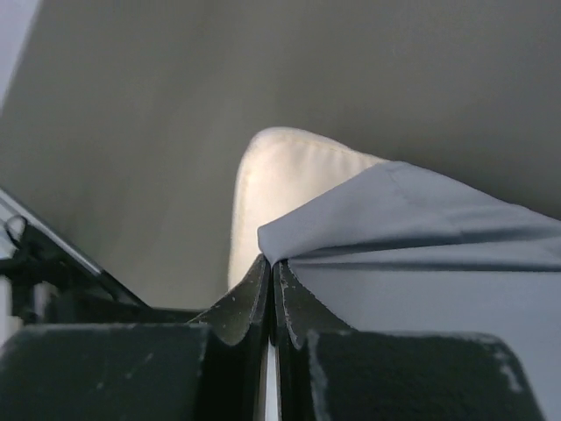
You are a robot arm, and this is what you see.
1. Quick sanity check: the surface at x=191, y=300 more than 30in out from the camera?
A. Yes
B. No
B. No
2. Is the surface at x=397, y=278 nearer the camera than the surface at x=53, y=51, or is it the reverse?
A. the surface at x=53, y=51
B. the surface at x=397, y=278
B. the surface at x=397, y=278
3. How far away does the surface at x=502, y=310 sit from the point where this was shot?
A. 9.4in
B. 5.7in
A. 9.4in
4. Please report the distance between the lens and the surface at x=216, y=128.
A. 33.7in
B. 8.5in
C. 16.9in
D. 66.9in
C. 16.9in
